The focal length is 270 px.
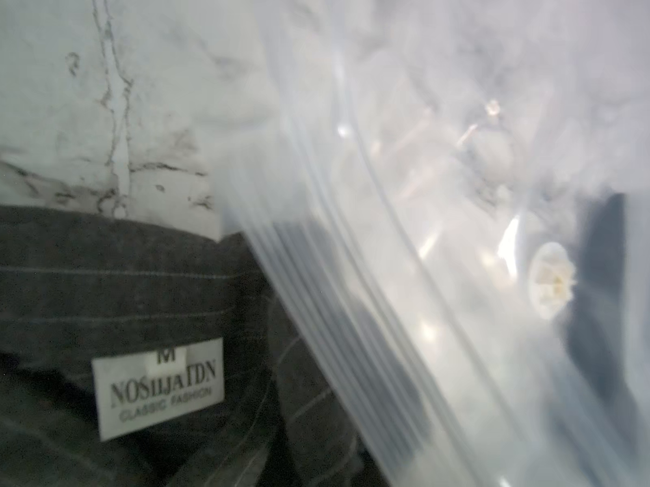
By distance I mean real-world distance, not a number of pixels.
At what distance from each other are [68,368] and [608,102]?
1.050 feet

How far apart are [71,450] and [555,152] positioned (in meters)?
0.259

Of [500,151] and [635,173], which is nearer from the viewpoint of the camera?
[500,151]

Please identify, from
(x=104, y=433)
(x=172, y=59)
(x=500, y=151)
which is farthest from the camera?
(x=500, y=151)

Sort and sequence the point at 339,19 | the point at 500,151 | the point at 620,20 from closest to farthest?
1. the point at 339,19
2. the point at 500,151
3. the point at 620,20

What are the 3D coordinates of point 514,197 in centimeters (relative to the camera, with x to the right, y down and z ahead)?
(10.8, -2.5, 16.2)

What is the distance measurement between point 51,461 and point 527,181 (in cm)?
23.1

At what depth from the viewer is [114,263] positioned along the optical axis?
78 mm

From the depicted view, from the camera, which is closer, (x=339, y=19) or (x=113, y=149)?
(x=113, y=149)

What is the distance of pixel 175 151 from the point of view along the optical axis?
0.094 m

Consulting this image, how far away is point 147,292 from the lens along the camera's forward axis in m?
0.079

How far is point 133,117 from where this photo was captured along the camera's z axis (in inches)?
3.44

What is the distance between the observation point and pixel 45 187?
7.8cm

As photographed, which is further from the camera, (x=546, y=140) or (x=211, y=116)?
(x=546, y=140)

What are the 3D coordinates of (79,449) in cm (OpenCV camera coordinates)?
(-6.5, 5.1, 6.9)

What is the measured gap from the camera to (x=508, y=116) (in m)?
0.158

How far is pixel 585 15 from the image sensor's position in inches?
7.31

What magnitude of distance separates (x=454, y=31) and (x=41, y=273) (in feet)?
0.607

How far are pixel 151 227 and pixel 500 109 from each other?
0.179 m

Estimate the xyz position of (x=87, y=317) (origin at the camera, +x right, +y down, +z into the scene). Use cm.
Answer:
(-6.5, 1.9, 7.1)

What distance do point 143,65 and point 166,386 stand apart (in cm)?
9.5

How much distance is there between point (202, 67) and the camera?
95 millimetres

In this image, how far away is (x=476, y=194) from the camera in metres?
0.149
